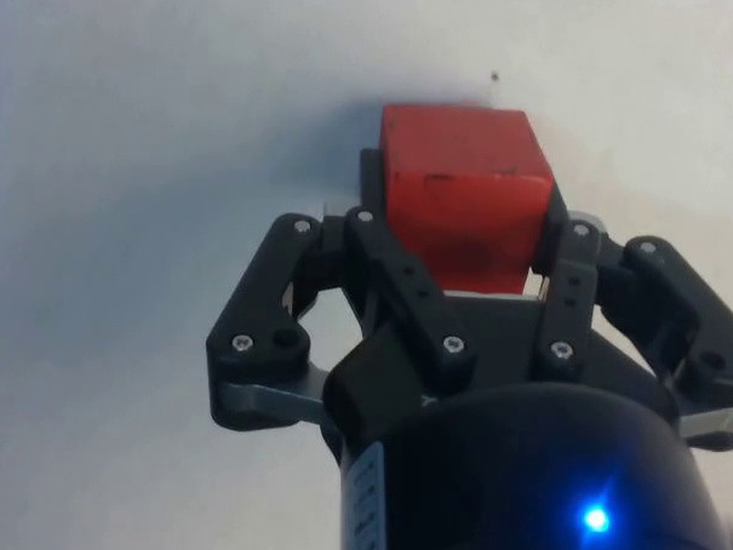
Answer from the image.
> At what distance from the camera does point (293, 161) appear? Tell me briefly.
Point (293, 161) sits about 11.2 inches away.
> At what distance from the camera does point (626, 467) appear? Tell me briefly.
Point (626, 467) sits about 4.3 inches away.
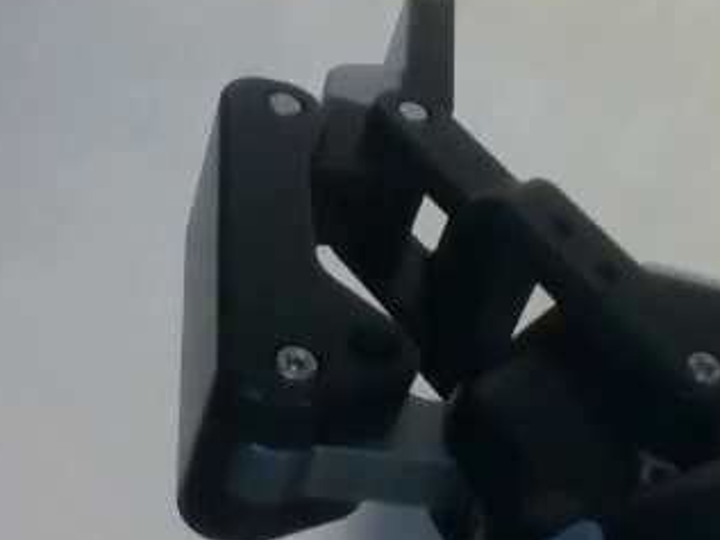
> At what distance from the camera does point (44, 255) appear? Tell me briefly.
Point (44, 255) sits about 17.6 inches away.
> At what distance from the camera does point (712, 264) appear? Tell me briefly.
Point (712, 264) sits about 19.3 inches away.
